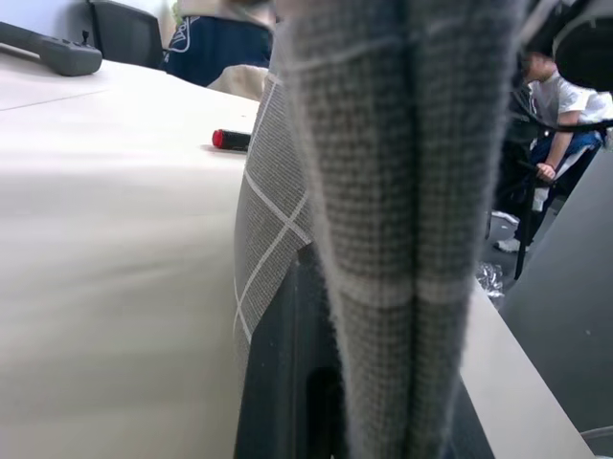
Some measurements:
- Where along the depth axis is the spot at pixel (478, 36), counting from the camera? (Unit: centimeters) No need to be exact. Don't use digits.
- Four centimetres.
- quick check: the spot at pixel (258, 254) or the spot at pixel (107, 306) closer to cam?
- The spot at pixel (258, 254).
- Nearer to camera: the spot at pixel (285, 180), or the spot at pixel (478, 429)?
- The spot at pixel (478, 429).
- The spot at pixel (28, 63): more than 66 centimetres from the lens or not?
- No.
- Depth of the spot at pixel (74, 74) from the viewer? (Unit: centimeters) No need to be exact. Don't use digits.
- Forty-eight centimetres.
